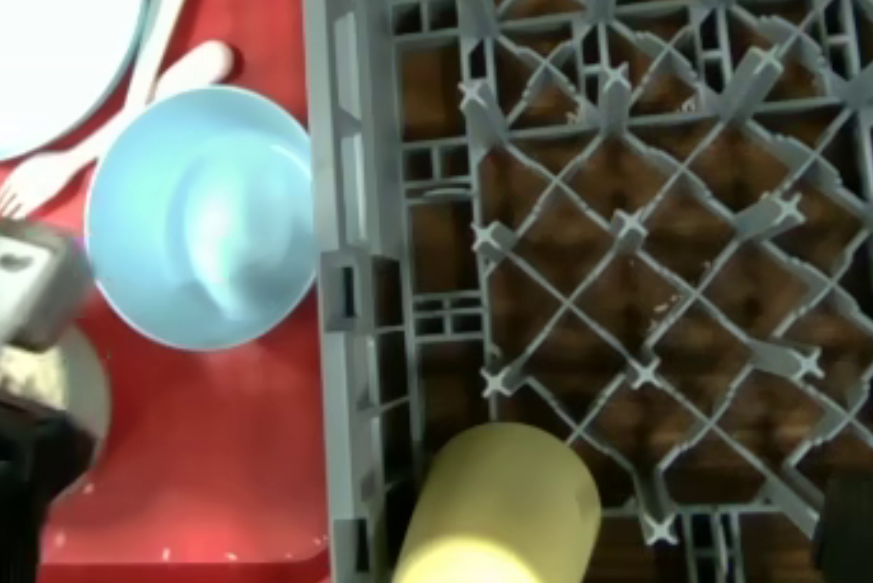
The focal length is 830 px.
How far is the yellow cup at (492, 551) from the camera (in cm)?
29.4
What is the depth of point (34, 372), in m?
0.390
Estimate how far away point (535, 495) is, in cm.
30.4
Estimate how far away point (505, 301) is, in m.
0.378
